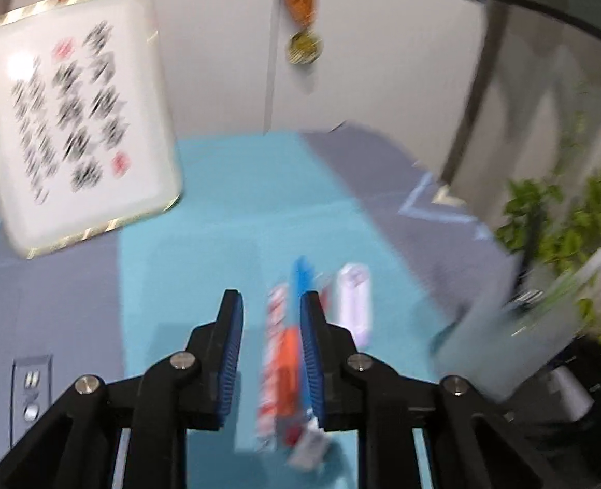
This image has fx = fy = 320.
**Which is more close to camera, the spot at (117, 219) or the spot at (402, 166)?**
the spot at (117, 219)

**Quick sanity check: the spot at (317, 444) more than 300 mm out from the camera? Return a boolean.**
false

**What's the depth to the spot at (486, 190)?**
840 mm

